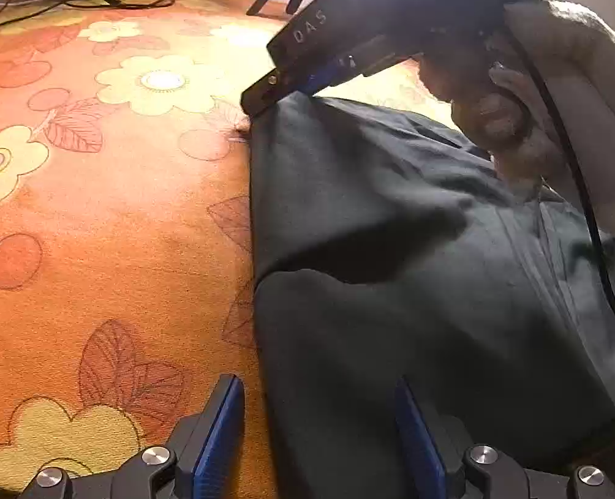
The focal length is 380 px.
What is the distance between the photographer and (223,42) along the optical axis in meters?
0.324

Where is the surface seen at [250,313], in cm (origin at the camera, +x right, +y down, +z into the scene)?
(-2.3, 2.5, 14.7)

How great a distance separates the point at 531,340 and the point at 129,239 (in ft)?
0.658

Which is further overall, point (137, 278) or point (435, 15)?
point (137, 278)

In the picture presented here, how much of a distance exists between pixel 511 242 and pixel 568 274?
62mm

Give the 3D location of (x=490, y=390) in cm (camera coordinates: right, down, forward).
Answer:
(8.0, 6.1, 14.3)

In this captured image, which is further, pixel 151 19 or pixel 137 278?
pixel 151 19

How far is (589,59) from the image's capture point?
0.106m

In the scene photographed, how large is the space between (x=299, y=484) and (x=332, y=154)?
0.563 feet

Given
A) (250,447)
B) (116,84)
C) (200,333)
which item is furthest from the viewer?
(116,84)

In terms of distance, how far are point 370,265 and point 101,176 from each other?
0.139 m

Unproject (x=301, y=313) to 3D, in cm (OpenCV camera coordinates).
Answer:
(-0.2, 2.4, 14.0)

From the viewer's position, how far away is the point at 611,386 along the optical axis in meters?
0.164

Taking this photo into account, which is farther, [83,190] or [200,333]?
[83,190]

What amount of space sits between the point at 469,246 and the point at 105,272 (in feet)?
0.608

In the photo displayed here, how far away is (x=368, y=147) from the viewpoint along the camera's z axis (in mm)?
230

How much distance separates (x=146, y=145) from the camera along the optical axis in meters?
0.192

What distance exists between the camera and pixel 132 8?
0.342 m

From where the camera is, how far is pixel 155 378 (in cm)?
11.6

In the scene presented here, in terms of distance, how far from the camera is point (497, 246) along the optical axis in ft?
0.692

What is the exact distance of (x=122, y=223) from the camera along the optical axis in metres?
0.154

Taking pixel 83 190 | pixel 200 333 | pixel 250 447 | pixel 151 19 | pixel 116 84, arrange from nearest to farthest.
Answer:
1. pixel 250 447
2. pixel 200 333
3. pixel 83 190
4. pixel 116 84
5. pixel 151 19

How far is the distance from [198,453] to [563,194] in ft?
0.560
